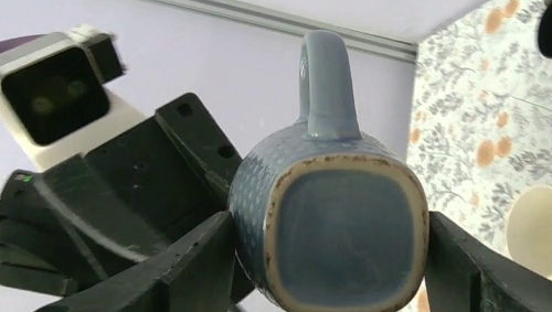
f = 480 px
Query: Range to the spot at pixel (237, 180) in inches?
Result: roughly 5.7 inches
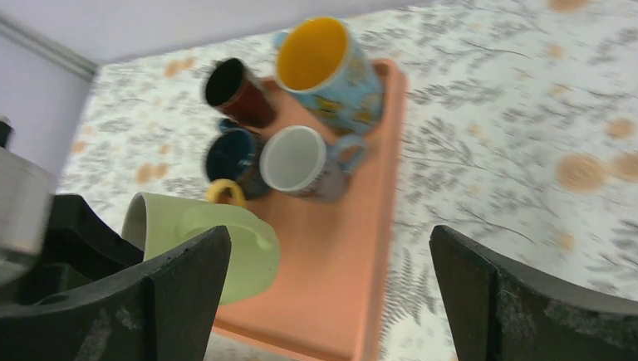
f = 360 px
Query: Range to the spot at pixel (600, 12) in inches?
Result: roughly 14.4 inches
